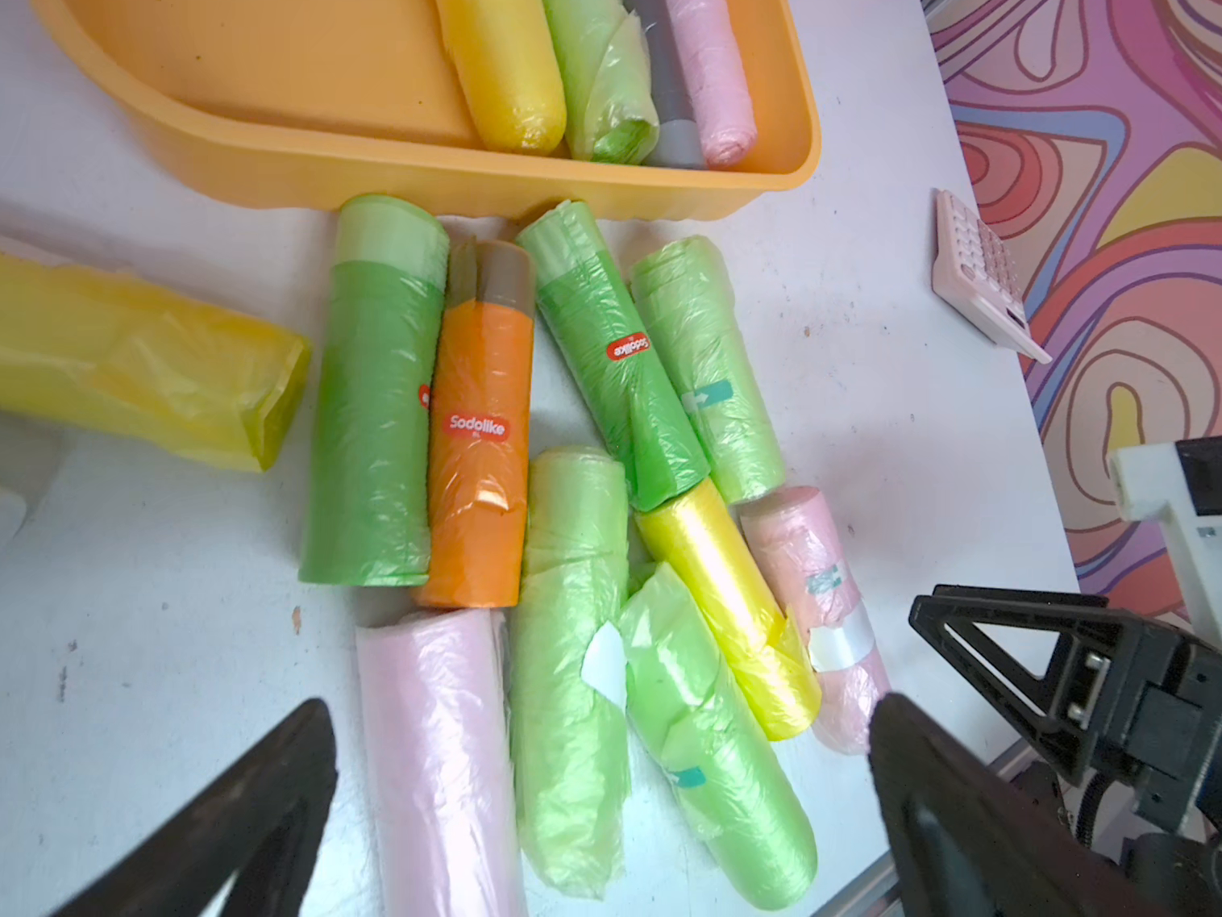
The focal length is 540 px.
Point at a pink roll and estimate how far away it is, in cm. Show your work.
Position in the image: (429, 663)
Opposite edges: (367, 773), (508, 761)
Apparent span = √((508 − 367)² + (773 − 761)²) = 142 px
Physical span ≈ 4.9 cm
Depth = focal length × physical span / apparent span = 540 × 4.9 / 142 = 18.6 cm
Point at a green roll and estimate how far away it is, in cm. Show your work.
Position in the image: (364, 528)
Opposite edges: (362, 584), (402, 201)
Apparent span = √((402 − 362)² + (584 − 201)²) = 385 px
Physical span ≈ 14.5 cm
Depth = focal length × physical span / apparent span = 540 × 14.5 / 385 = 20.3 cm
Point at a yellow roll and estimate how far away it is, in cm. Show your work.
Position in the image: (692, 535)
Opposite edges: (672, 501), (803, 731)
Apparent span = √((803 − 672)² + (731 − 501)²) = 265 px
Physical span ≈ 12.9 cm
Depth = focal length × physical span / apparent span = 540 × 12.9 / 265 = 26.3 cm
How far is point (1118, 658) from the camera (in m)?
0.22
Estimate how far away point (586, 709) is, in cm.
21.3
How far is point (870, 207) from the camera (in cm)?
46.7
